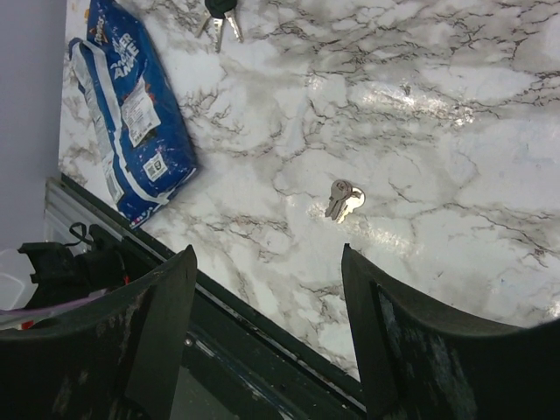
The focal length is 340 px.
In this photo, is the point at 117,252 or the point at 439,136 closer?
the point at 439,136

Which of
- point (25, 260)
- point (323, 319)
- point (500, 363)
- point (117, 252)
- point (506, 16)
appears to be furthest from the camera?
point (117, 252)

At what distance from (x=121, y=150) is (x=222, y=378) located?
32.8 cm

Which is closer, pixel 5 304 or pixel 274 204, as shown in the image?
pixel 274 204

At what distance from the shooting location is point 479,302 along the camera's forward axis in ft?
0.895

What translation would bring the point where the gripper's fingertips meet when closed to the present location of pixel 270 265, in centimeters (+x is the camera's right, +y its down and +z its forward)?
(-0.7, 4.1, 24.2)

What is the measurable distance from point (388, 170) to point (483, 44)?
0.115 m

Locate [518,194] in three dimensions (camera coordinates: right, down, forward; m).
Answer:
(0.173, -0.013, 0.249)

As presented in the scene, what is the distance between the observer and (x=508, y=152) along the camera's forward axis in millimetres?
250

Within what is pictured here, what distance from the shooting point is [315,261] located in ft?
1.168

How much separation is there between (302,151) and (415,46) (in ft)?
0.445

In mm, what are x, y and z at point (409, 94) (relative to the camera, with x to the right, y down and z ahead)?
(106, -97, 284)

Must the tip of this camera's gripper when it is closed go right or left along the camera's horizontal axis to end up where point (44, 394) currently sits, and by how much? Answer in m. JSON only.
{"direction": "left", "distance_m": 0.034}

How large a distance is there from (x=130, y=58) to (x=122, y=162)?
148 mm

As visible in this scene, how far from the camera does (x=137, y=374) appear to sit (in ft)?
0.288

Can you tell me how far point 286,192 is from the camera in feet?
1.201

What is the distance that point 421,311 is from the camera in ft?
0.267

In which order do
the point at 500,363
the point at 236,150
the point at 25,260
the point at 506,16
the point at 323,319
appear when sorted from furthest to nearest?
the point at 25,260
the point at 236,150
the point at 323,319
the point at 506,16
the point at 500,363

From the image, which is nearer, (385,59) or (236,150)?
(385,59)

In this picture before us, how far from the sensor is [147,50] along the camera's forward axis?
17.96 inches

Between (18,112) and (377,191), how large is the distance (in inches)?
25.86

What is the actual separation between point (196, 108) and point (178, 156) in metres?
0.069

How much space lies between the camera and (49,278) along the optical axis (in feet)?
1.444

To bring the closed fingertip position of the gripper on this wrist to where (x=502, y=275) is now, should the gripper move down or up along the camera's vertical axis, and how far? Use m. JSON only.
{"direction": "down", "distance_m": 0.029}

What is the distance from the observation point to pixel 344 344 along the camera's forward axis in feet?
1.142

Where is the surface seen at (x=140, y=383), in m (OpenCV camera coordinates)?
(-0.037, 0.045, 0.090)

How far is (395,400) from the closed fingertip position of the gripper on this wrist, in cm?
8.0
